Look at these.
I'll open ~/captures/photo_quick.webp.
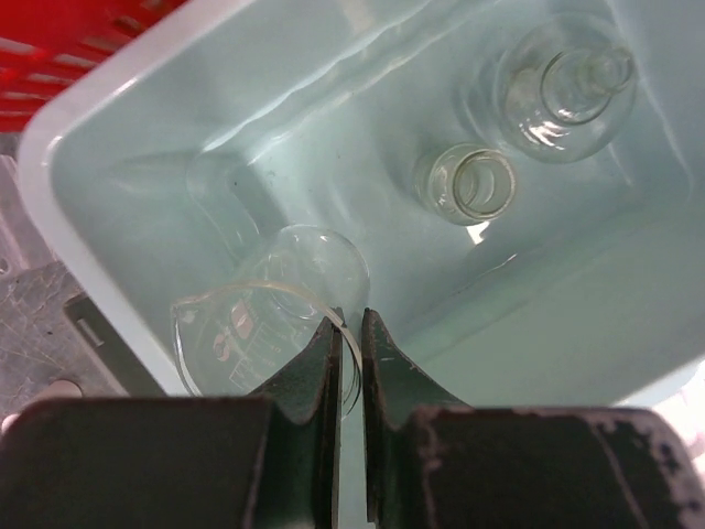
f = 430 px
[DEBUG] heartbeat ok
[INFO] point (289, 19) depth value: 16.1 centimetres
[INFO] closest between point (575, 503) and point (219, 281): point (575, 503)
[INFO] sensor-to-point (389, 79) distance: 27.3 centimetres
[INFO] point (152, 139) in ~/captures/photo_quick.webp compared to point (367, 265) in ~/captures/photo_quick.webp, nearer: point (152, 139) in ~/captures/photo_quick.webp
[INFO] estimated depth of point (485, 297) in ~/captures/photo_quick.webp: 29.8 centimetres
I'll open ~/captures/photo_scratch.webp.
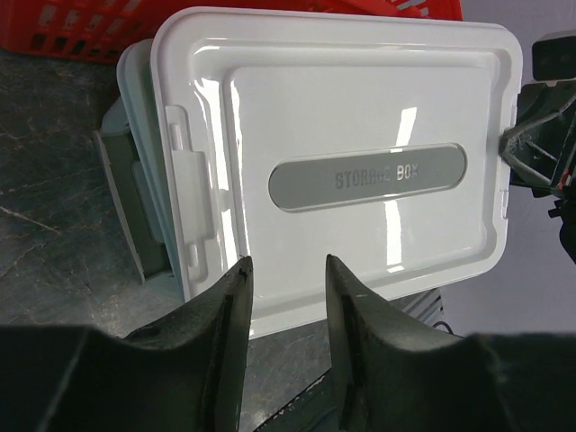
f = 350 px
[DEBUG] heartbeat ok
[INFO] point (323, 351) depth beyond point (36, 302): 25.3 centimetres
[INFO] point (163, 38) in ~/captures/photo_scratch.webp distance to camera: 19.2 centimetres
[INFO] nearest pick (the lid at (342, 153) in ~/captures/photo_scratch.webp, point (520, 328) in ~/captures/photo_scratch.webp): point (520, 328) in ~/captures/photo_scratch.webp
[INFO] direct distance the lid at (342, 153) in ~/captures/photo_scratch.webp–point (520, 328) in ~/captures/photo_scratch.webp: 21.8 centimetres
